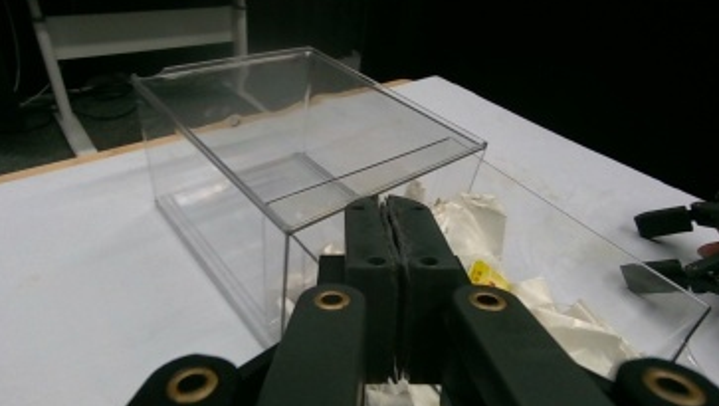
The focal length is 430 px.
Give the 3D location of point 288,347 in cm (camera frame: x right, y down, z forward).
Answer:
(-1.0, 2.0, 6.0)

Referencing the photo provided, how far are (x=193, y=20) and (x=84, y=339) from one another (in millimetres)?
1715

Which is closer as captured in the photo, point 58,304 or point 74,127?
point 58,304

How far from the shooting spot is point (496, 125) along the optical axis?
56.6cm

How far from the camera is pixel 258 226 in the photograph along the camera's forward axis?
207 millimetres

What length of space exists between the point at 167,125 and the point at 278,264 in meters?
0.125

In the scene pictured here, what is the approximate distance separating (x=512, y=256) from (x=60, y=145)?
5.435 ft

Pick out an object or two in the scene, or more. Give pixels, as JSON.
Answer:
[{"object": "box", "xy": [220, 159]}]

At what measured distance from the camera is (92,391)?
22.5 cm

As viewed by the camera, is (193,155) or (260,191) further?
(260,191)

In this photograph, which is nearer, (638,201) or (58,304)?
(58,304)

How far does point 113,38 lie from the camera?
1517 millimetres

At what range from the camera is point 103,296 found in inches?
10.74

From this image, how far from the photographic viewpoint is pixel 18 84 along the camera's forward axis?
1513 mm

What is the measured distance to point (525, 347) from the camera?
0.061m

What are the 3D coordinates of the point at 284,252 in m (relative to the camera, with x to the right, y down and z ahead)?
(-0.034, 0.022, 0.194)

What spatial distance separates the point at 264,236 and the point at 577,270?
0.587ft

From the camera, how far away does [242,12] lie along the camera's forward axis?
5.751ft
